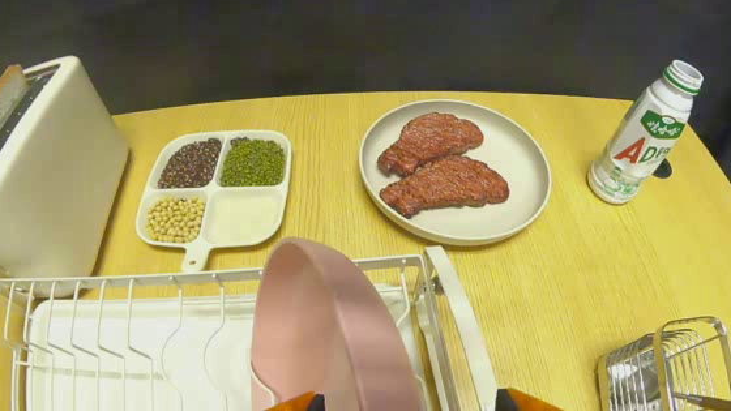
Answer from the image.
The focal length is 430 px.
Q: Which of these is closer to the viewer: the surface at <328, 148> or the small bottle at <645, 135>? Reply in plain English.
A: The closer one is the small bottle at <645, 135>.
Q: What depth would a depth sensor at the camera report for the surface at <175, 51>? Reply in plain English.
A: About 48.9 cm.
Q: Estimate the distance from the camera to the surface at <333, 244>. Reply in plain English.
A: The camera is 40.1 cm from the surface at <333, 244>.
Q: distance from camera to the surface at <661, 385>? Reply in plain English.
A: About 21.7 cm.
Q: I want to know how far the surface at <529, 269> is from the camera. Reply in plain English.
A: About 38.7 cm from the camera.
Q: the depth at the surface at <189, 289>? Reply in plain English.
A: Close to 35.3 cm.
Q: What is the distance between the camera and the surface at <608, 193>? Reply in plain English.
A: Estimated at 43.0 cm.
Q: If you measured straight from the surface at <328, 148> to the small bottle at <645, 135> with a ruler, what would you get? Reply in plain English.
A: About 34.5 cm.
